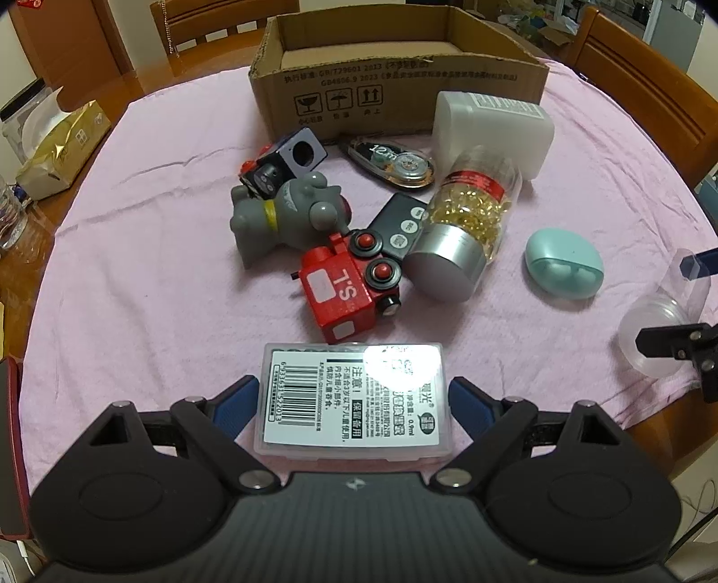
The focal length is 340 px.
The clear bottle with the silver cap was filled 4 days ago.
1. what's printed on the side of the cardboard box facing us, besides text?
Three square handling symbols
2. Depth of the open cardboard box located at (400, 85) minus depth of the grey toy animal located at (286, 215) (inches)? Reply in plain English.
Around 1.5 inches, I think.
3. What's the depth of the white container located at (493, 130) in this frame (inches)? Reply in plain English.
It's roughly 7.7 inches from the lens.
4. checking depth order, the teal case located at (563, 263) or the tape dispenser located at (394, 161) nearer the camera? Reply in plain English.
It's the teal case.
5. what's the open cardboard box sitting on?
It's sitting on the pink cloth that covers the table.
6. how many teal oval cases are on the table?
There is one teal oval case.
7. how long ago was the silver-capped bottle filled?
4 days ago
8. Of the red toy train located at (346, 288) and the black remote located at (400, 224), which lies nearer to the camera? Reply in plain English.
The red toy train.
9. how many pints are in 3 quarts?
There are 6 pints in 3 quarts.
